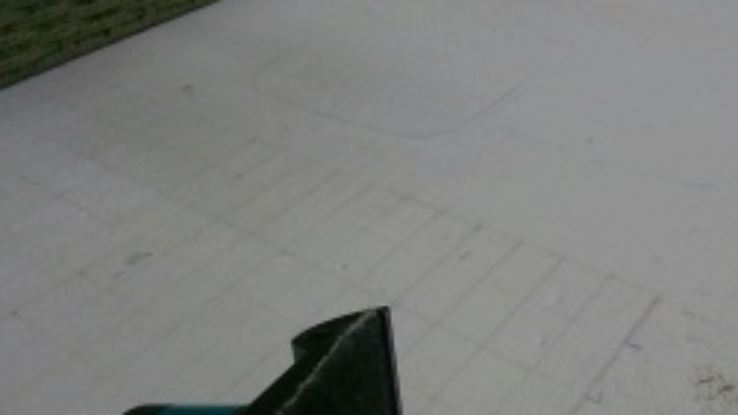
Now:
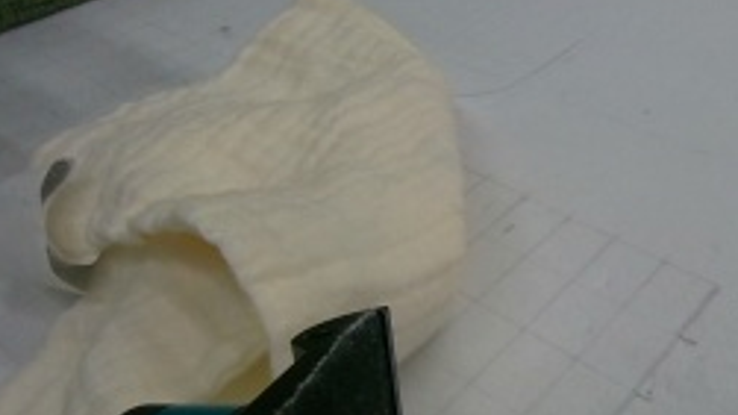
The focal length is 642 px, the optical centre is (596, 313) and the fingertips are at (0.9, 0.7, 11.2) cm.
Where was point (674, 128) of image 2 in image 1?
[615, 154]
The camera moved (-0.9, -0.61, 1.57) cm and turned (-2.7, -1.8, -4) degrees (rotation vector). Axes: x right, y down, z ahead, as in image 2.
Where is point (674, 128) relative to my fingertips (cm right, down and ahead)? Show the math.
Same point in image 1: (615, 154)
Lens distortion: small
With the camera's turn undone = (615, 154) rotated by (2.7, 1.8, 4) degrees = (648, 124)
Parallax in x = 648 - 674 = -26 px
Pixels from centre = 648 - 596 = 52 px
Depth = (focal length · move right - pixels from centre · move ahead) / parallax = (642 · (-0.9) - 52 · 1.57) / (-26) = (-577.8 - 81.64) / (-26) = -659.44 / (-26) = 25.4 cm
Right of the camera = (x - centre x) · depth / focal length = (674 - 596) · 25.4 / 642 = 3.1 cm
Down from the camera = (y - centre y) · depth / focal length = (128 - 313) · 25.4 / 642 = -7.3 cm
From the fingertips = (right, down, depth) - fingertips = (3.1, -7.3, 25.4) - (0.9, 0.7, 11.2) = (2.2, -8.0, 14.2) cm
Between the fingers? no
